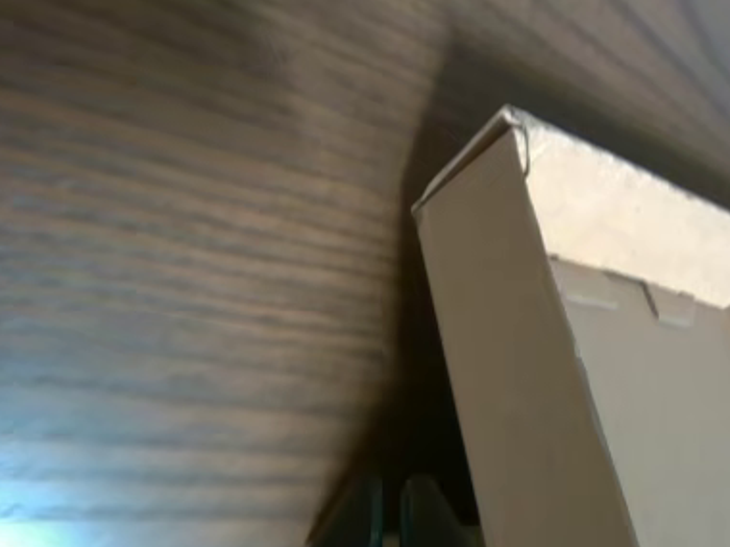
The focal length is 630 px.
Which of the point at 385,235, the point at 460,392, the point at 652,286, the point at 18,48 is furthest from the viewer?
the point at 652,286

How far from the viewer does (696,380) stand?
0.730 feet

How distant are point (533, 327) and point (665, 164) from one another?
0.15m

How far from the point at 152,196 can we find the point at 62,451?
6.4cm

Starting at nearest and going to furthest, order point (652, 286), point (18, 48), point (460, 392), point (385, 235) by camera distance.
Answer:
point (18, 48)
point (460, 392)
point (385, 235)
point (652, 286)

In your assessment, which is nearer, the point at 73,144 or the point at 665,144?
the point at 73,144

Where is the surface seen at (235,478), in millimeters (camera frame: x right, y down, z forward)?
(-36, 58, 175)

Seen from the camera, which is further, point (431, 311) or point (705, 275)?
point (705, 275)

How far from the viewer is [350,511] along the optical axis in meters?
0.08

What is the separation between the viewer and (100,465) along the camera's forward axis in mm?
153

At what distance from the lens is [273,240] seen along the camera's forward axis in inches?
6.47

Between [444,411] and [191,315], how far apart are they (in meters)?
0.10

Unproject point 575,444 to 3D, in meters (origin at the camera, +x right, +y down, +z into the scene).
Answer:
(0.043, 0.035, 0.124)

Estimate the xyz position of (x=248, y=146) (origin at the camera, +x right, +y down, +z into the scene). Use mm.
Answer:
(-28, -31, 155)

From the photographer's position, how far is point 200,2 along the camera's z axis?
0.14 m

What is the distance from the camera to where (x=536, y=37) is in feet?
0.65

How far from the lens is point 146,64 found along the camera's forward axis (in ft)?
0.45

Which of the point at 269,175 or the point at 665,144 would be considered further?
the point at 665,144

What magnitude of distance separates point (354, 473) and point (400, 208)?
0.09m

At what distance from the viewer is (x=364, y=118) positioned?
17.1 centimetres

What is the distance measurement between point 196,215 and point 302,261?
0.104 ft

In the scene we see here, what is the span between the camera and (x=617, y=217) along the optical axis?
19.2 centimetres

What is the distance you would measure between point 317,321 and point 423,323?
0.127 feet
